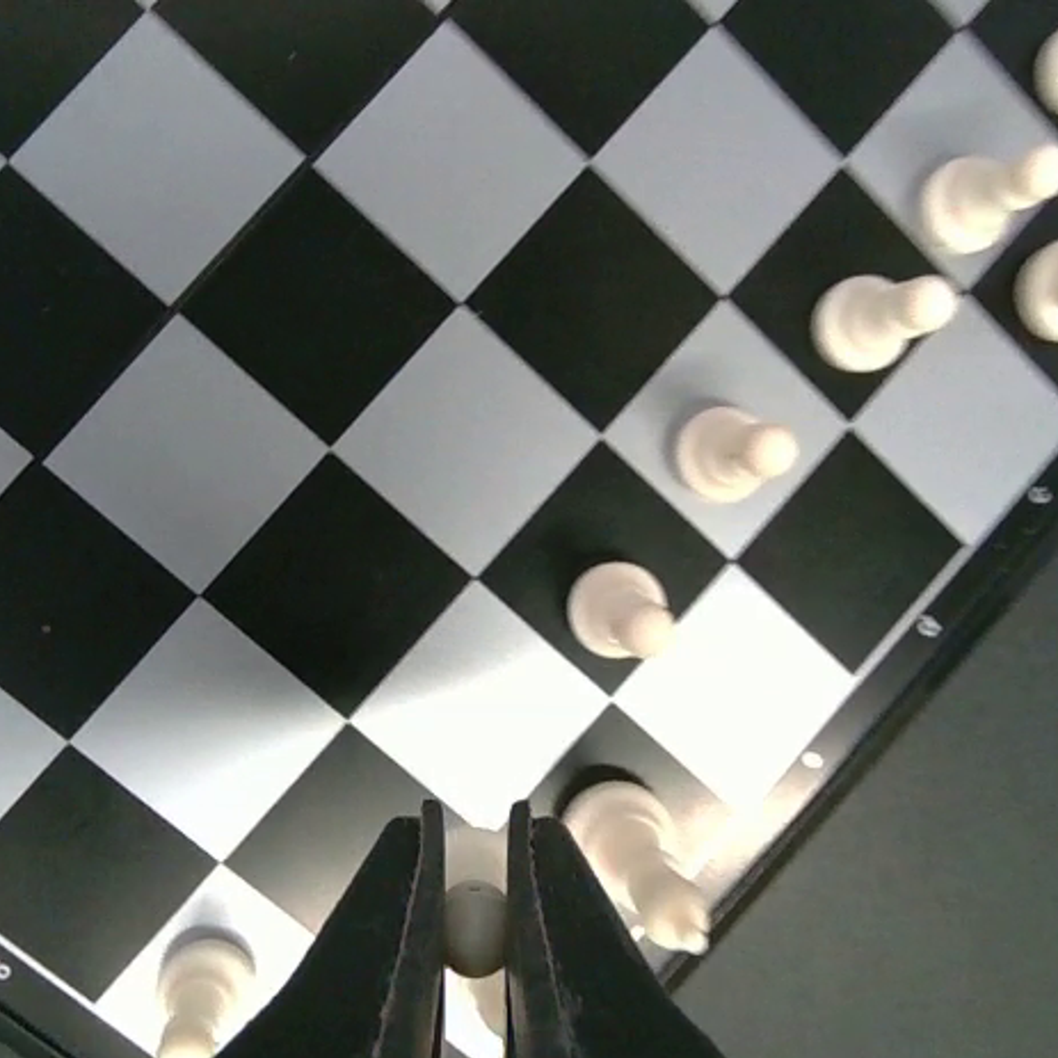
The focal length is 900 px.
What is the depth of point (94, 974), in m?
0.146
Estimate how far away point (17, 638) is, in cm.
14.0
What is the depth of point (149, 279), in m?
0.138
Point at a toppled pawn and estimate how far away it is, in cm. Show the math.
Pixel: (869, 318)
Edge pixels: (812, 326), (949, 322)
Size in the image = √((949 - 812)² + (326 - 322)²) = 137 px
Actual size ≈ 2.2 cm
Depth = focal length × actual size / size in the image = 900 × 2.2 / 137 = 14.5 cm
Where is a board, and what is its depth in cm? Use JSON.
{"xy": [225, 359], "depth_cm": 14.1}
